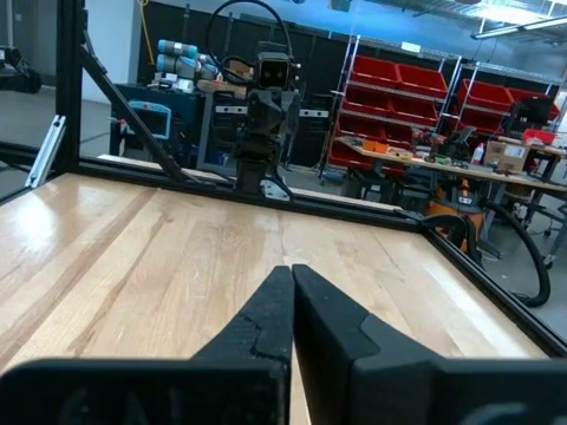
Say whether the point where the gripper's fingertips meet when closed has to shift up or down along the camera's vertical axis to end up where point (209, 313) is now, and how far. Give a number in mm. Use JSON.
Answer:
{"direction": "down", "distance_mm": 86}

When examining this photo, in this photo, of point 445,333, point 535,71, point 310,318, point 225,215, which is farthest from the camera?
point 535,71

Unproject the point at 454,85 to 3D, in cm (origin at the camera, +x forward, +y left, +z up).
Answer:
(393.7, -168.3, 126.0)

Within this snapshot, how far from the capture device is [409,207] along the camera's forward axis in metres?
3.030

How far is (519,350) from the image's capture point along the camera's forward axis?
45.8 cm

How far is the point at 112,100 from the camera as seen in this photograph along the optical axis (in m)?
0.674

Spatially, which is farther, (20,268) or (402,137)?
(402,137)

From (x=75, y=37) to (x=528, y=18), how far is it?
16.851ft

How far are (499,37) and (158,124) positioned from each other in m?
3.992

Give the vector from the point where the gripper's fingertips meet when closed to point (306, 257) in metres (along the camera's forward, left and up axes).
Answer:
(0.462, -0.032, -0.048)

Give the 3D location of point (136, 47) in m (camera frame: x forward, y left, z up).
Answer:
(4.351, 1.732, 1.940)

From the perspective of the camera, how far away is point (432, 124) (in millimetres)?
3786

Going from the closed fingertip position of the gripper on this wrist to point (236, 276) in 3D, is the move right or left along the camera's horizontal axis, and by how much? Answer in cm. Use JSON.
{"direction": "left", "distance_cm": 6.0}

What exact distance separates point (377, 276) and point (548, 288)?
9.162 ft

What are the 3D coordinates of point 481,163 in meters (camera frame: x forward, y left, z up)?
(3.410, -1.681, 0.419)

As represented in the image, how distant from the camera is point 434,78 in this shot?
3.841m

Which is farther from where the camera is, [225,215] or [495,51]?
[495,51]

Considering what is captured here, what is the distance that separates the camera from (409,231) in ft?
2.599

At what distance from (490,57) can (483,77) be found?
47.8 cm

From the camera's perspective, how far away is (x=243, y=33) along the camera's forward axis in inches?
154.23

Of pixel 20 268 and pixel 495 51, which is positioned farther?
pixel 495 51

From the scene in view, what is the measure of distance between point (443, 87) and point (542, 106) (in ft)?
3.038

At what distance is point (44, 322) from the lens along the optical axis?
1.051 ft

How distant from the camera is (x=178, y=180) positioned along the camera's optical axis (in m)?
0.735

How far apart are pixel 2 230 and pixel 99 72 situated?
342mm

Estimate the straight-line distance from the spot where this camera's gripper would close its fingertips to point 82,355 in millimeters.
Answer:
269

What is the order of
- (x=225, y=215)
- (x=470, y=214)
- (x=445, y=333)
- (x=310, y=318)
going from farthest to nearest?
(x=470, y=214)
(x=225, y=215)
(x=445, y=333)
(x=310, y=318)
